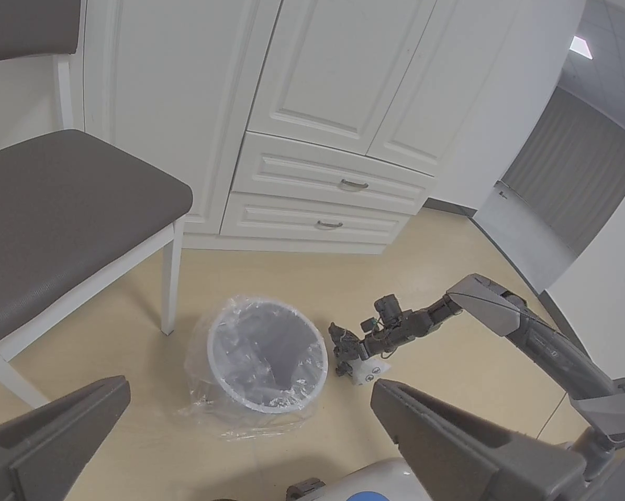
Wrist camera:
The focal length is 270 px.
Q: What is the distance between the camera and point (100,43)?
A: 35.5 centimetres
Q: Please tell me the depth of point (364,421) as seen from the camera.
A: 69.1 centimetres
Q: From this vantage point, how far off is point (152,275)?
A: 72.9 centimetres
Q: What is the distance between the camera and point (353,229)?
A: 110.4 centimetres
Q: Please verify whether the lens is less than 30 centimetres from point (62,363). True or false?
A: false
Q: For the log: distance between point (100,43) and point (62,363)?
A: 73.0 centimetres
